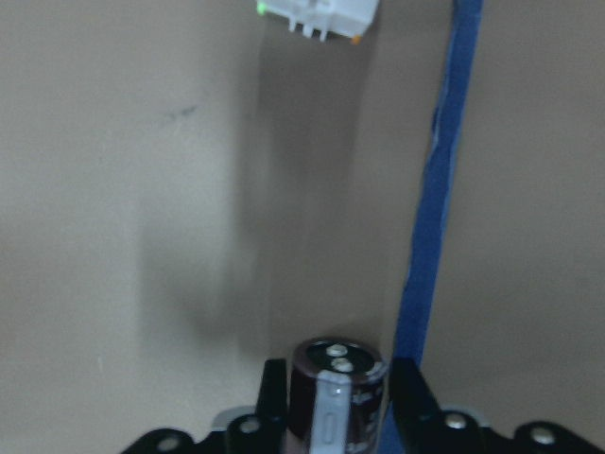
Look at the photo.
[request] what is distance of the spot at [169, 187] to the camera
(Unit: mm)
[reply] 145mm
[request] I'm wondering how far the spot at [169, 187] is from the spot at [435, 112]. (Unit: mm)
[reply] 91mm
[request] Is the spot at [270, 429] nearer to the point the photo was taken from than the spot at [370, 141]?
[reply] Yes
